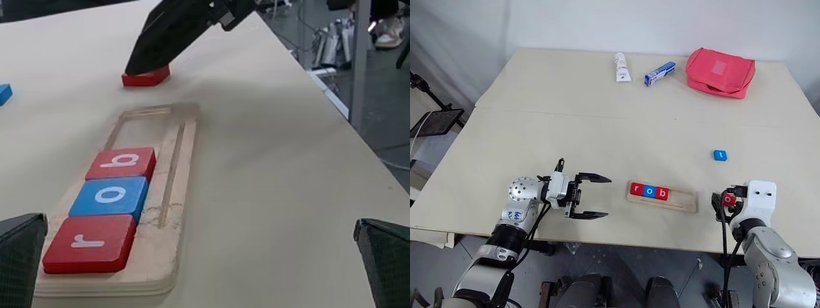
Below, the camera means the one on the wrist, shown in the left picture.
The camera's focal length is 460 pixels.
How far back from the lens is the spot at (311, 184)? Maybe 0.218 m.
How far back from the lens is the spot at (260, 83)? Maybe 0.337 m.
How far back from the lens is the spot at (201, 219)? Maybe 0.203 m.
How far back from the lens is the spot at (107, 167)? Maybe 0.232 m.
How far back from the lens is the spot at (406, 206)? Maybe 0.196 m.
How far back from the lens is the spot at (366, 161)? Maybe 0.231 m.
